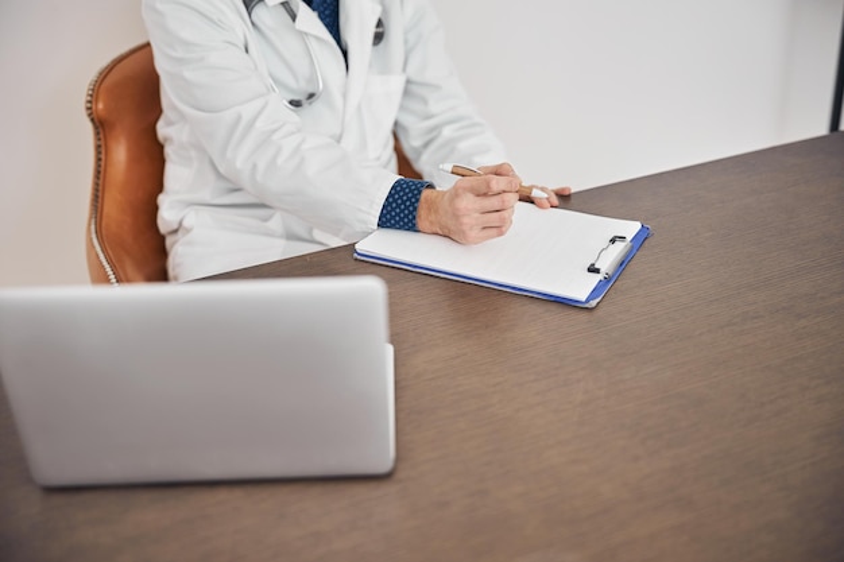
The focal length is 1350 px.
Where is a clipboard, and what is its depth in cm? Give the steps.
Pixel: (522, 254)
Endpoints: (355, 254), (638, 251)
Apparent span = sqrt((638 - 355)^2 + (254 - 251)^2) = 283 px
Physical span ≈ 31.5 cm
Depth = focal length * physical span / apparent span = 1350 * 31.5 / 283 = 150.3 cm
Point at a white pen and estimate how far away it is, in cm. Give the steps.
Pixel: (472, 173)
Endpoints: (440, 165), (546, 196)
Apparent span = sqrt((546 - 440)^2 + (196 - 165)^2) = 110 px
Physical span ≈ 13.4 cm
Depth = focal length * physical span / apparent span = 1350 * 13.4 / 110 = 164.5 cm
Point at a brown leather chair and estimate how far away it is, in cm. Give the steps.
Pixel: (131, 173)
Endpoints: (128, 281), (136, 46)
Apparent span = sqrt((136 - 128)^2 + (281 - 46)^2) = 235 px
Physical span ≈ 31.8 cm
Depth = focal length * physical span / apparent span = 1350 * 31.8 / 235 = 182.7 cm
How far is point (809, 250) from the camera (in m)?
1.49
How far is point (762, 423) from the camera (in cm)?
122.9
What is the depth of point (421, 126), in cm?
197.6
